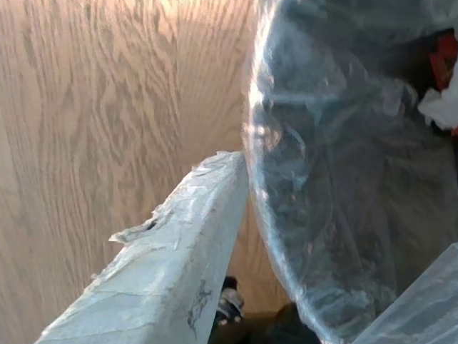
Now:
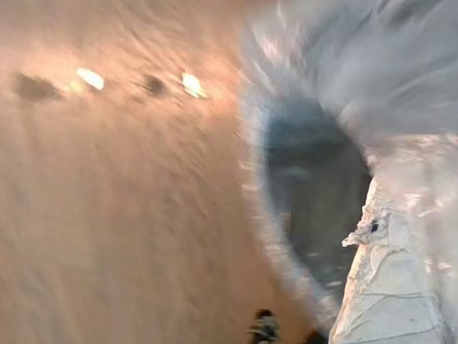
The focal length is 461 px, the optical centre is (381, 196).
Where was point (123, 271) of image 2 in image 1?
[54, 198]
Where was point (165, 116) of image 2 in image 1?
[113, 7]
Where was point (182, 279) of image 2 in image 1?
[128, 218]
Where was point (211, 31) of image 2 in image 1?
out of view
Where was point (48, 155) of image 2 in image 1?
out of view
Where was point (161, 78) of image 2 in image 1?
out of view
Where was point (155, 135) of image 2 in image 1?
[100, 32]
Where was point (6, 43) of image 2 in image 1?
out of view
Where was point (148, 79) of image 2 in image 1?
out of view
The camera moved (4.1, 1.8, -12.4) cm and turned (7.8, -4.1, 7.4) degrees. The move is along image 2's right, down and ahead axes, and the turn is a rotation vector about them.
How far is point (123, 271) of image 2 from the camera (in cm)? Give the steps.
Same point in image 1: (54, 198)
Lens distortion: small
Without the rotation = (54, 198) rotated by (-7.8, 4.1, -7.4) degrees = (103, 298)
Disparity in y = 298 - 271 = 27 px
Pixels from centre = 298 - 196 = 102 px
Depth = (focal length * move down - pixels from centre * move ahead) / disparity = (461 * 1.8 - 102 * (-12.4)) / 27 = (829.8 - (-1264.8)) / 27 = 2094.6 / 27 = 77.6 cm
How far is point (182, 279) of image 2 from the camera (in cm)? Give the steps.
Same point in image 1: (128, 218)
Lens distortion: small
Without the rotation = (128, 218) rotated by (-7.8, 4.1, -7.4) degrees = (174, 310)
Disparity in y = 310 - 279 = 31 px
Pixels from centre = 310 - 196 = 114 px
Depth = (focal length * move down - pixels from centre * move ahead) / disparity = (461 * 1.8 - 114 * (-12.4)) / 31 = (829.8 - (-1413.6)) / 31 = 2243.4 / 31 = 72.4 cm
